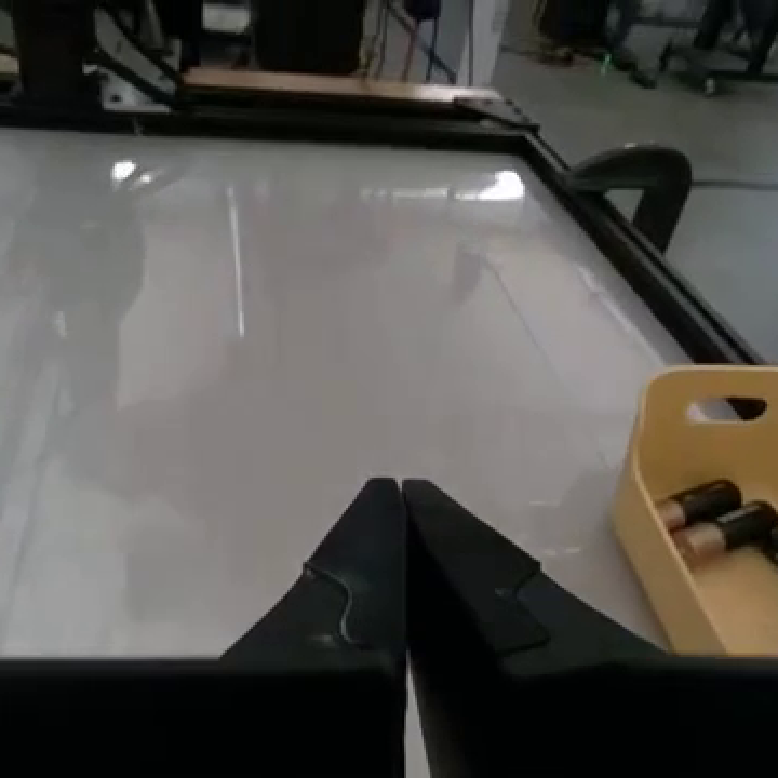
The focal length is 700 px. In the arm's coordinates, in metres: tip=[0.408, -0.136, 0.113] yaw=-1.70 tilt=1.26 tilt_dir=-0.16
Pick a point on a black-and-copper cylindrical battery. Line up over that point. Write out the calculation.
Black-and-copper cylindrical battery: at (707, 500)
Going straight down, the gripper lands: below the picture
Gap right in the picture ≈ 0.149 m
Gap up in the picture ≈ 0.114 m
Picture right, in the arm's axes = (cos(yaw), sin(yaw)) = (cos(-1.70), sin(-1.70)) = (-0.129, -0.992)
Picture up, in the arm's axes = (-sin(yaw), cos(yaw)) = (0.992, -0.129)
Move = gap right · picture right + gap up · picture up = 0.149 · (-0.129, -0.992) + 0.114 · (0.992, -0.129) = (0.094, -0.163) m
Target = tip + move = (0.408, -0.136) + (0.094, -0.163) = (0.502, -0.299) m
Distance to move = √(0.094² + (-0.163)²) = 0.188 m
Already lined up (within 0.02 m)? 0.188 ≥ 0.02, so no
